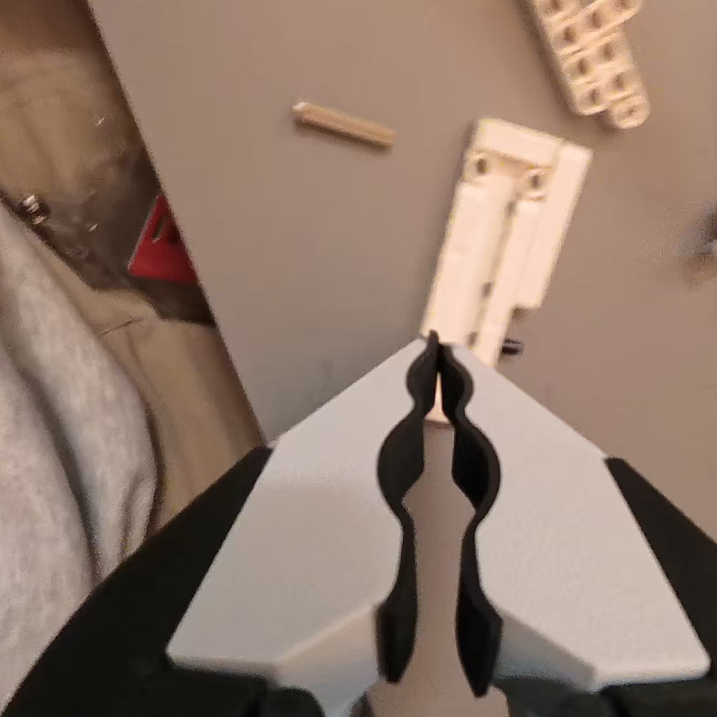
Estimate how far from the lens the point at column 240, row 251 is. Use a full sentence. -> From where the picture was taken, the point at column 240, row 251 is about 17 centimeters away.
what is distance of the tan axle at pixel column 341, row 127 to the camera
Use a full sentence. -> The camera sees the tan axle at pixel column 341, row 127 at a depth of 15 centimeters.
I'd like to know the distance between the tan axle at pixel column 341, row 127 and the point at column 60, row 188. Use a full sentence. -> A string stretched from the tan axle at pixel column 341, row 127 to the point at column 60, row 188 would measure 14 centimeters.
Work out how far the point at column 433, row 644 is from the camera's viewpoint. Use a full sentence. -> The distance from the camera to the point at column 433, row 644 is 23 centimeters.
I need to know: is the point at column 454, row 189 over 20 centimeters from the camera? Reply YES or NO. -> NO
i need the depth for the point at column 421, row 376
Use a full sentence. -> The scene depth at the point at column 421, row 376 is 12 centimeters.
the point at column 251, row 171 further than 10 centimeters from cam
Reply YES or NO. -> YES
